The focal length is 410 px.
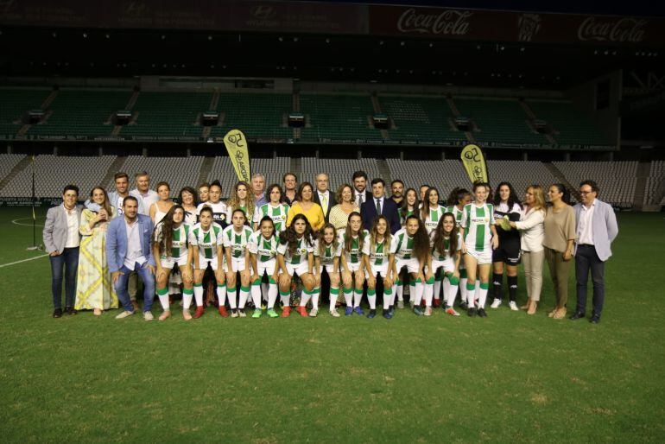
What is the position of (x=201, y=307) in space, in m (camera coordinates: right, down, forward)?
(-1.80, 1.17, 5.57)

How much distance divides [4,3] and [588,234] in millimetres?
28226

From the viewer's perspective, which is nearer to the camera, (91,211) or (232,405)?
(232,405)

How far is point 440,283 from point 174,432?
13.7 ft

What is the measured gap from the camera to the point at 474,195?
5.98 metres

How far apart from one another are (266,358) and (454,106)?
31015 mm

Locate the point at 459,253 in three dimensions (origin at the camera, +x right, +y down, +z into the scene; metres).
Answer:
(1.84, 0.45, 5.86)

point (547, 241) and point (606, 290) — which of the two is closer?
point (547, 241)

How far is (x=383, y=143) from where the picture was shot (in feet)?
89.3

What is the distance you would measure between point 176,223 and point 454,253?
3871 millimetres

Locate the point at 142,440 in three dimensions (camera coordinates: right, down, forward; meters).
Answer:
(-1.31, 1.50, 2.79)

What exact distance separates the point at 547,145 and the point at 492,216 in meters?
26.0

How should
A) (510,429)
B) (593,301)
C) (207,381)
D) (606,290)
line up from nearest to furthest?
(510,429)
(207,381)
(593,301)
(606,290)

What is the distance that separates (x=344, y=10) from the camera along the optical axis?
2294cm

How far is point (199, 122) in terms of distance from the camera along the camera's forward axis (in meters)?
28.2

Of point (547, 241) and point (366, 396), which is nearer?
point (366, 396)

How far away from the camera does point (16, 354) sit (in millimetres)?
4160

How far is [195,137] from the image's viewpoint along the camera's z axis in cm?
2650

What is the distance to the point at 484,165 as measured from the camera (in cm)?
888

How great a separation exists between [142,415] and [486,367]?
3062mm

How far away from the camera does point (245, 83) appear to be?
31.8 meters

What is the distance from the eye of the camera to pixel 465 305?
600cm

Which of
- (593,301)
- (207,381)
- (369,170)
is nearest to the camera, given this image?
(207,381)
